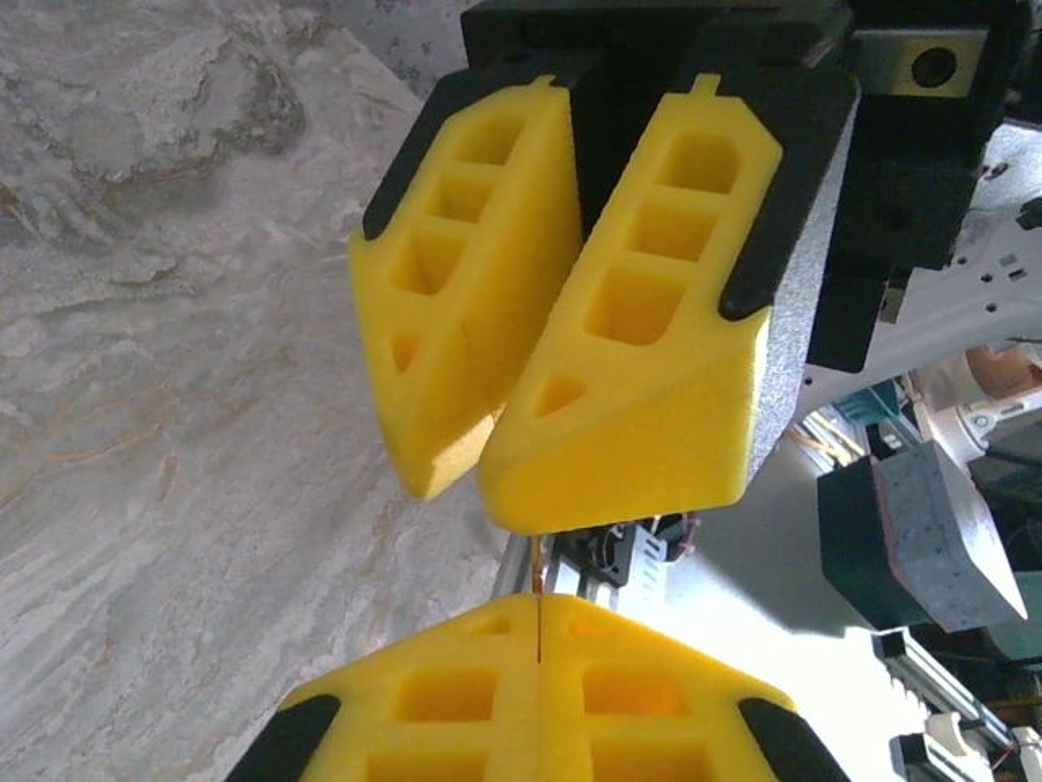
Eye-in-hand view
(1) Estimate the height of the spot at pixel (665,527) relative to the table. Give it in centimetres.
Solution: 0.0
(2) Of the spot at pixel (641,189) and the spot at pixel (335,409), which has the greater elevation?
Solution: spot at pixel (641,189)
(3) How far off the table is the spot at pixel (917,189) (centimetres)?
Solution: 31.8
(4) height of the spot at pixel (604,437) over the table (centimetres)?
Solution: 28.2
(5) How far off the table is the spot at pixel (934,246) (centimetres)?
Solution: 31.5
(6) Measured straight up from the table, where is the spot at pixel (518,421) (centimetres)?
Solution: 27.6
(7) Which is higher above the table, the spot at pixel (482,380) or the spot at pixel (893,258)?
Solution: spot at pixel (893,258)
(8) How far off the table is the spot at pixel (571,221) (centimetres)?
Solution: 27.8
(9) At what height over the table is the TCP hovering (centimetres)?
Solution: 25.3
